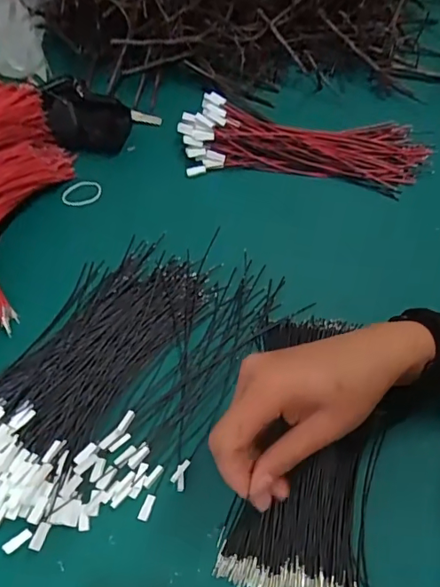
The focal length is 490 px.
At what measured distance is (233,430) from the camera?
269mm

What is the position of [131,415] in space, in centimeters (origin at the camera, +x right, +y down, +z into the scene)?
(-7.0, 10.2, 39.7)

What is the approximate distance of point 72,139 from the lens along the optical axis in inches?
24.03

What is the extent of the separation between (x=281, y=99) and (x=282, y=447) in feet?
1.590

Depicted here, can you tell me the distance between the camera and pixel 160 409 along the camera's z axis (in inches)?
15.89

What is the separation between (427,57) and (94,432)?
0.595m

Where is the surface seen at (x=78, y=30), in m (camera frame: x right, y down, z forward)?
(-0.150, -0.275, 0.663)

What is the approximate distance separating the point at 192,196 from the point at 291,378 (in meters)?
0.345

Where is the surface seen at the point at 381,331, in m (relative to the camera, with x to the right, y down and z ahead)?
(0.107, 0.028, 0.316)

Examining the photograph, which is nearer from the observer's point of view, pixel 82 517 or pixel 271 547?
pixel 271 547

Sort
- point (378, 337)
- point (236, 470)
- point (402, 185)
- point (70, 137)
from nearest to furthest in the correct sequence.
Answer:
point (236, 470) → point (378, 337) → point (402, 185) → point (70, 137)

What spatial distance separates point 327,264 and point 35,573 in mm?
428

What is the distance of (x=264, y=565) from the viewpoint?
0.313 m

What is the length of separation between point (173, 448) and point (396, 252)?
0.347 metres

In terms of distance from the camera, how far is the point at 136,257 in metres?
0.508

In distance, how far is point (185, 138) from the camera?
0.575 m

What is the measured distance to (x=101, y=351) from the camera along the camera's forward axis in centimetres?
43.7

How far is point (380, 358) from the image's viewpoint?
0.290 m

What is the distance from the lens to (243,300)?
1.549ft

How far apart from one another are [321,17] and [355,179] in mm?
217

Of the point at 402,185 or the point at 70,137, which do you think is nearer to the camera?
the point at 402,185

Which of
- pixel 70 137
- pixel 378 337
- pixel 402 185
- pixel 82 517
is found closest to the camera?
pixel 378 337

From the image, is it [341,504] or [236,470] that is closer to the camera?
[236,470]
